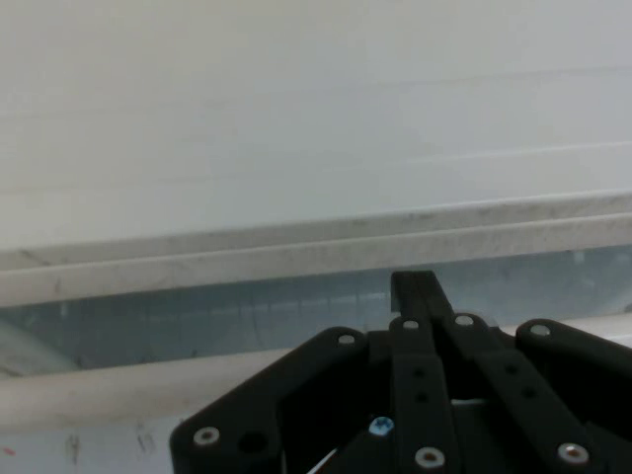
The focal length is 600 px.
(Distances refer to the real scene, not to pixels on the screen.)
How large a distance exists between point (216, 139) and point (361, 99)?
59mm

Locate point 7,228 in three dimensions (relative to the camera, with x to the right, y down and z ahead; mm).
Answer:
(-107, -3, 208)

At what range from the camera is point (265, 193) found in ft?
0.712

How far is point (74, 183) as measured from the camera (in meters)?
0.216

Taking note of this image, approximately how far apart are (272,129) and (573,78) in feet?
0.400

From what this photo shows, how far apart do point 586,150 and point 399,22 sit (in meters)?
0.091

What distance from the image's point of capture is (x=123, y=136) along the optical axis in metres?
0.225

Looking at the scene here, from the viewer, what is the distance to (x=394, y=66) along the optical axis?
0.242m

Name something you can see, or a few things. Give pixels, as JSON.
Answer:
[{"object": "handle", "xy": [109, 391]}, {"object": "door glass", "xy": [197, 318]}]

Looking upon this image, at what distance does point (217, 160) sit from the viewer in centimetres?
22.2

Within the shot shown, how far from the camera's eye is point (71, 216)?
21.1 centimetres

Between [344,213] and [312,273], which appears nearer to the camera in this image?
[344,213]

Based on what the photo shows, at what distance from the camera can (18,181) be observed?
0.708 feet

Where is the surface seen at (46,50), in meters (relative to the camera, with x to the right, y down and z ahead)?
(-0.108, -0.074, 0.241)

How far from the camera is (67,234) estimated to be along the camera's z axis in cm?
20.8

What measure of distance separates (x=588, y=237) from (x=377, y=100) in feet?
0.340
